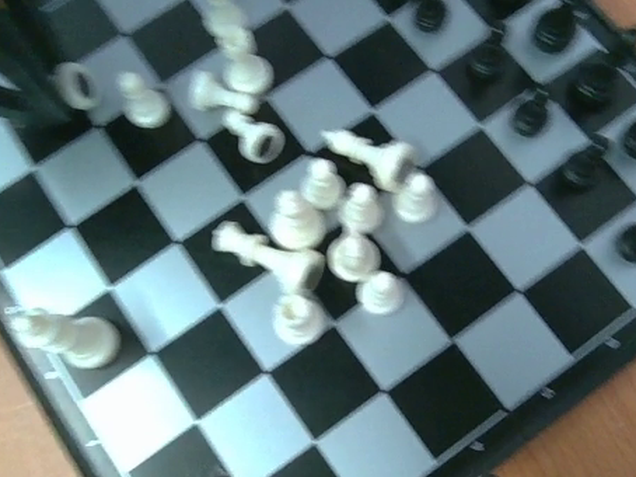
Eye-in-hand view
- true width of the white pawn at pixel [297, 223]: 2.1 centimetres.
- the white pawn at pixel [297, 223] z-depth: 20.7 centimetres.
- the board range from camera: 20.2 centimetres.
